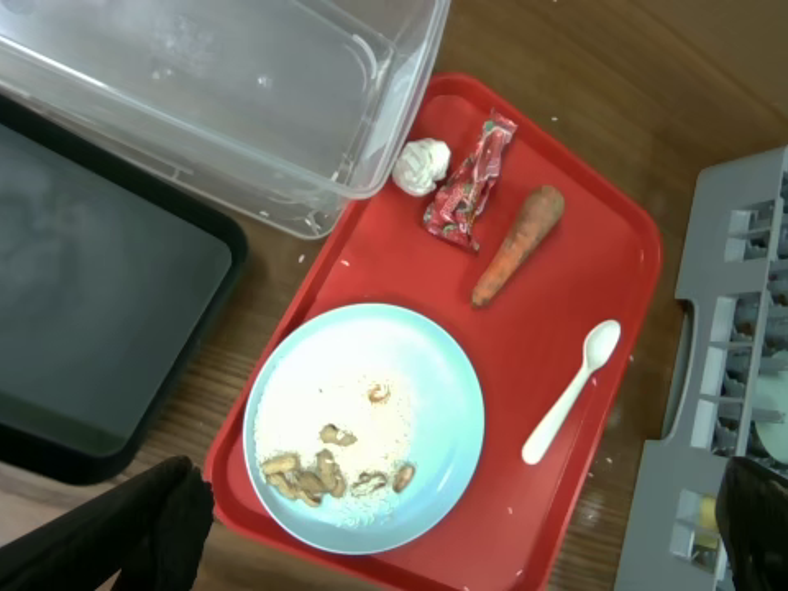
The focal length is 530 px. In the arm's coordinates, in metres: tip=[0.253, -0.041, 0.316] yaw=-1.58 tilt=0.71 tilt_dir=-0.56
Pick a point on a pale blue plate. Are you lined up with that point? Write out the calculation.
Pale blue plate: pixel (370, 330)
Going straight down, the gripper lands at: (279, 394)
Error right in the picture ≈ 0.066 m
Error up in the picture ≈ 0.049 m
Picture right, in the arm's axes = (cos(yaw), sin(yaw)) = (cos(-1.58), sin(-1.58)) = (-0.009, -1.000)
Picture up, in the arm's axes = (-sin(yaw), cos(yaw)) = (1.000, -0.009)
Move = error right * picture right + error up * picture up = 0.066 * (-0.009, -1.000) + 0.049 * (1.000, -0.009) = (0.048, -0.066) m
Goal = tip + move = (0.253, -0.041) + (0.048, -0.066) = (0.301, -0.107) m
Length of the move = sqrt(0.048^2 + (-0.066)^2) = 0.082 m
Lined up (within 0.02 m)? 0.082 >= 0.02, so no
